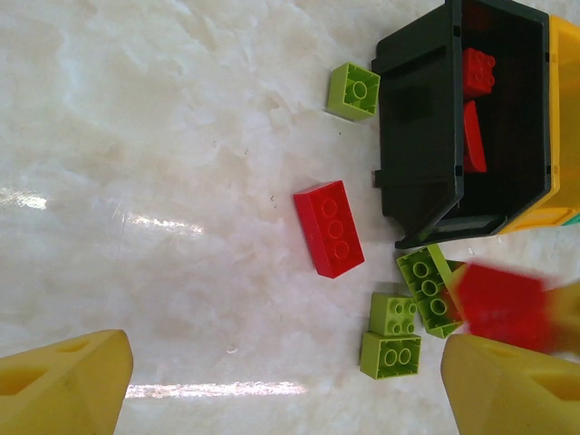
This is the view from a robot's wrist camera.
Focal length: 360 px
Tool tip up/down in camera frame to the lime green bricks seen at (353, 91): up
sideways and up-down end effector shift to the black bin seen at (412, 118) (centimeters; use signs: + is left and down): -9.3, -2.4
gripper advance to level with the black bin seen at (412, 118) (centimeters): 20.2
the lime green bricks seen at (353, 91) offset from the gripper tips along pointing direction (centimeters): 20.7
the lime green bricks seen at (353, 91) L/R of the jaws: right
